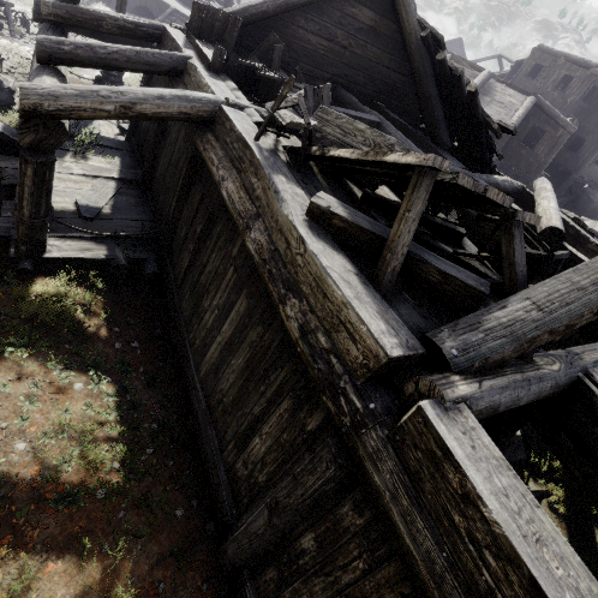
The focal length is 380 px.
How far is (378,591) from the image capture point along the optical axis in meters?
2.83

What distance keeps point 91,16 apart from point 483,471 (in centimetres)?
985

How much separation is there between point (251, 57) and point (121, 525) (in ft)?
29.9

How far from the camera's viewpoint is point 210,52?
7.02 m

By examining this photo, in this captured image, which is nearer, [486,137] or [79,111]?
[79,111]

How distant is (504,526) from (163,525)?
371 centimetres

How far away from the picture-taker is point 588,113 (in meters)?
24.9

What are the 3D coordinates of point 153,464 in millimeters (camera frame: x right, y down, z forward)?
(-1789, 1995, 4870)

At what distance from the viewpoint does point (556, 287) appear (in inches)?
122

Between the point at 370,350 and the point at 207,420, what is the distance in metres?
3.02

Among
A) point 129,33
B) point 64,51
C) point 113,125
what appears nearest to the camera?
point 64,51

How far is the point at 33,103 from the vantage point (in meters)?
4.36

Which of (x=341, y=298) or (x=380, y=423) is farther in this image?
(x=341, y=298)

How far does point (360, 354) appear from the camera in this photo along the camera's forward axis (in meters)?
3.00

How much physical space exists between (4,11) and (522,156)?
2338 cm

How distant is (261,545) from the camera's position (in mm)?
3844

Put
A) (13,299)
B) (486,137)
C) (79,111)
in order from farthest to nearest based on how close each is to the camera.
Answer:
(486,137)
(13,299)
(79,111)

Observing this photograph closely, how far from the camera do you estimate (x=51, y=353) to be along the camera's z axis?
207 inches

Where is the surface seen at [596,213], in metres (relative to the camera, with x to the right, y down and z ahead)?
(20.39, -5.98, 26.24)

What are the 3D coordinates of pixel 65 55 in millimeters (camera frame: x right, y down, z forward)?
(-3799, -3958, 5872)

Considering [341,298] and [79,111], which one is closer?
[341,298]

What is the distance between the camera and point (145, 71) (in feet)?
21.5

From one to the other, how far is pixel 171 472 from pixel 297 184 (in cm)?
382
